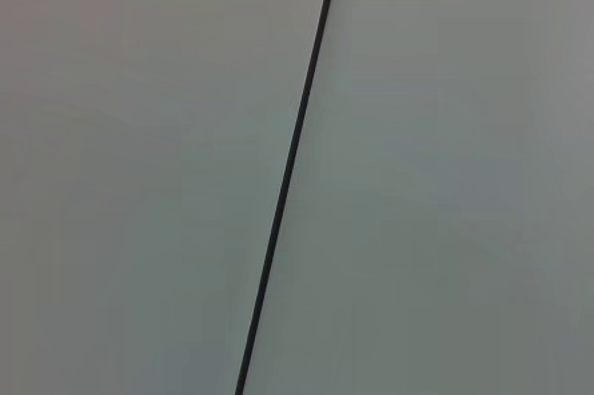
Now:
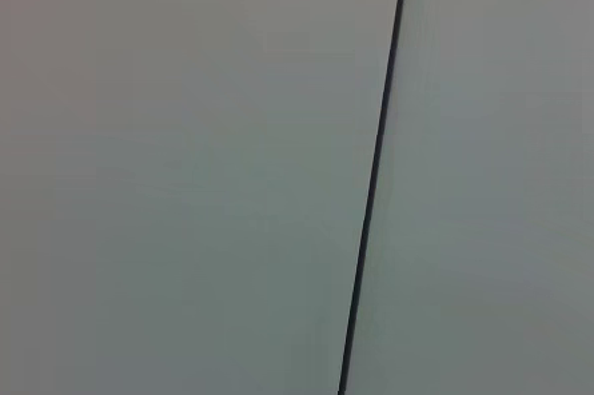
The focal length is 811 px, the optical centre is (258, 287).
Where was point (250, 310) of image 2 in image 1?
[166, 213]
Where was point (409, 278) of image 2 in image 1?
[335, 192]
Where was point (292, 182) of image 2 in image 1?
[221, 83]
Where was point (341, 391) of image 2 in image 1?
[256, 304]
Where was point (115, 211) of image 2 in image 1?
[28, 99]
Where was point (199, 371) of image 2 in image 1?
[108, 273]
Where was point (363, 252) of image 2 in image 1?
[290, 163]
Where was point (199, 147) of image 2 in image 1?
[123, 38]
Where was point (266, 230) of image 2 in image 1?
[189, 131]
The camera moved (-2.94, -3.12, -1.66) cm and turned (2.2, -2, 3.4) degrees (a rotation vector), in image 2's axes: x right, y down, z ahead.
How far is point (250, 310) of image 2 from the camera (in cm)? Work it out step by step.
In image 1: (166, 213)
Lens distortion: small
Corrected for the turn = (166, 213) rotated by (-2.2, 2, -3.4) degrees = (191, 249)
Parallax in y = 249 − 310 = -61 px
Pixels from centre = 249 − 287 = -38 px
Depth = (focal length × move down − pixels from centre × move ahead) / parallax = (811 × (-3.12) − (-38) × (-1.66)) / (-61) = (-2530.32 − 63.08) / (-61) = -2593.4 / (-61) = 42.5 cm
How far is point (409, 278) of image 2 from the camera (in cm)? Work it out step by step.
In image 1: (335, 192)
Lens distortion: small
Corrected for the turn = (335, 192) rotated by (-2.2, 2, -3.4) degrees = (358, 218)
Parallax in y = 218 − 278 = -60 px
Pixels from centre = 218 − 287 = -69 px
Depth = (focal length × move down − pixels from centre × move ahead) / parallax = (811 × (-3.12) − (-69) × (-1.66)) / (-60) = (-2530.32 − 114.54) / (-60) = -2644.86 / (-60) = 44.1 cm
